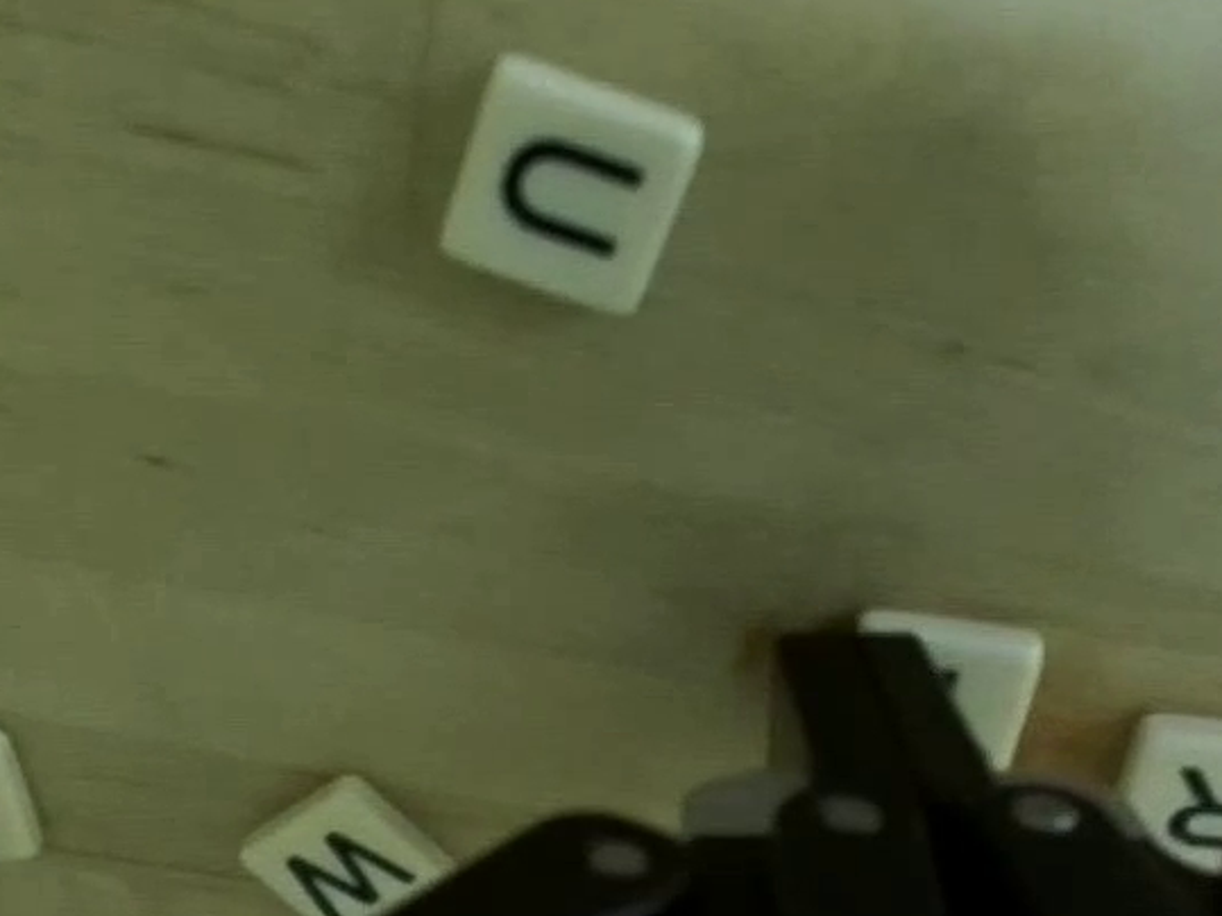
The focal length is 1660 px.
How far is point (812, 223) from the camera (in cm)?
14.8
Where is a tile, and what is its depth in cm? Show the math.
Pixel: (583, 153)
Edges: (534, 290), (606, 84)
Span in the image = √((606 − 534)² + (290 − 84)²) = 218 px
Real span ≈ 1.9 cm
Distance = focal length × real span / span in the image = 1660 × 1.9 / 218 = 14.5 cm
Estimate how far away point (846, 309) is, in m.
0.153
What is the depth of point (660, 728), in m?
0.184
